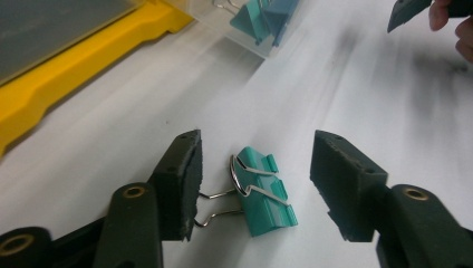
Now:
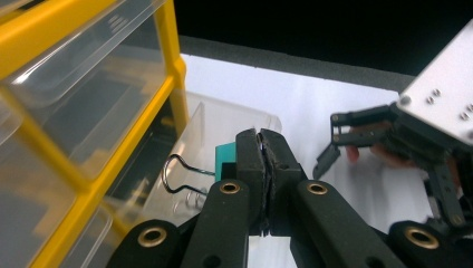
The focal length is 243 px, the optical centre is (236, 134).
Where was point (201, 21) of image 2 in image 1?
out of view
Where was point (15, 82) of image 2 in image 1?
out of view
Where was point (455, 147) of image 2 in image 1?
out of view
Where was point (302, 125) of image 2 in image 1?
[367, 11]
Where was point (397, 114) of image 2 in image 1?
out of view
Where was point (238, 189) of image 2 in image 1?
on the gripper
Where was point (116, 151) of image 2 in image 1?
out of view
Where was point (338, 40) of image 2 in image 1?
hidden
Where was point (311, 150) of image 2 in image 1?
[374, 32]
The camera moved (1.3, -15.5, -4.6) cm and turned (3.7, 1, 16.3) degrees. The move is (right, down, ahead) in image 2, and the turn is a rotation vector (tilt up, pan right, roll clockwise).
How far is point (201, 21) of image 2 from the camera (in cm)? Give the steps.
In image 1: out of view, so can't triangulate
Depth ≈ 132.8 cm
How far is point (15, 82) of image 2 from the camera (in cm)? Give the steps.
In image 1: out of view, so can't triangulate
Depth ≈ 8.7 cm
